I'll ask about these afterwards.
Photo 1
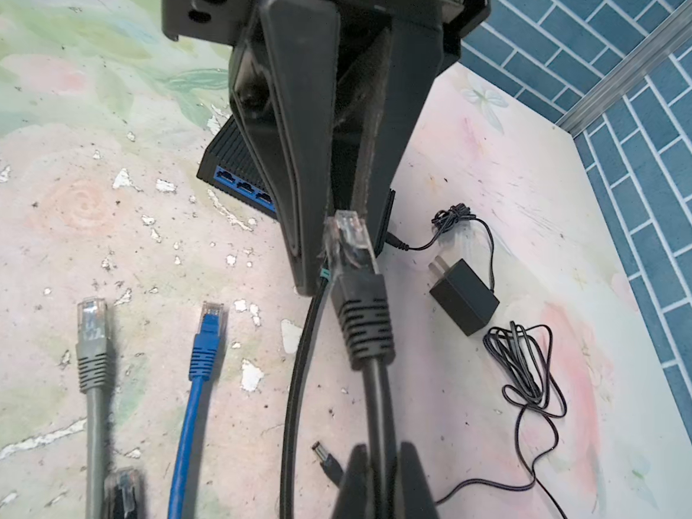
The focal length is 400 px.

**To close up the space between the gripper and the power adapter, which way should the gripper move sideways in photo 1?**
right

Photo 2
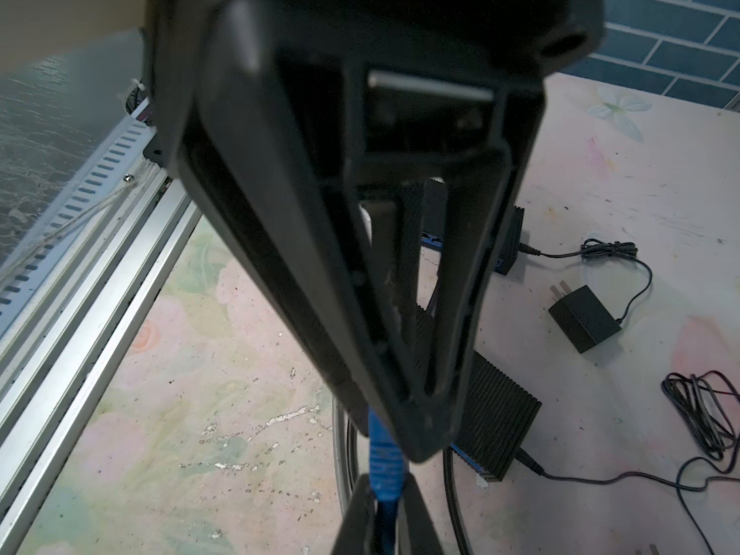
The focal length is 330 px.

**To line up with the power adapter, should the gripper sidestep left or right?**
right

